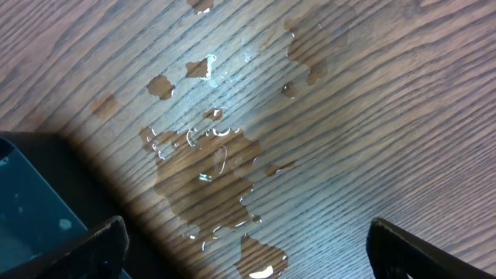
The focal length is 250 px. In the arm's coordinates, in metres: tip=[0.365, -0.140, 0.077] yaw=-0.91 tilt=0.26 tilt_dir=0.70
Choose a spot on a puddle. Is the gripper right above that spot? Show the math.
Puddle: pixel (209, 178)
Spot straight below the gripper: (247, 167)
Gap right in the picture ≈ -0.027 m
Gap up in the picture ≈ -0.009 m
Picture right, in the arm's axes = (cos(yaw), sin(yaw)) = (cos(-0.91), sin(-0.91)) = (0.614, -0.790)
Picture up, in the arm's axes = (-sin(yaw), cos(yaw)) = (0.790, 0.614)
Move = gap right * picture right + gap up * picture up = -0.027 * (0.614, -0.790) + (-0.009) * (0.790, 0.614) = (-0.024, 0.016) m
Goal = tip + move = (0.365, -0.140) + (-0.024, 0.016) = (0.341, -0.124) m
Length of the move = sqrt((-0.024)^2 + 0.016^2) = 0.029 m
Lined up (within 0.02 m)? 0.029 >= 0.02, so no
